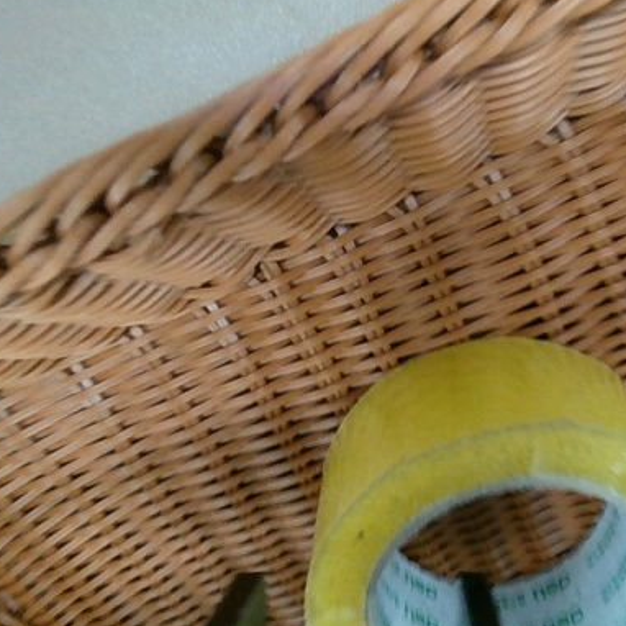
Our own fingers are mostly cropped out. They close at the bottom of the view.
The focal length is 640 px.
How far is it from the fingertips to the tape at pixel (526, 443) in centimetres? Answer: Roughly 6.3 cm.
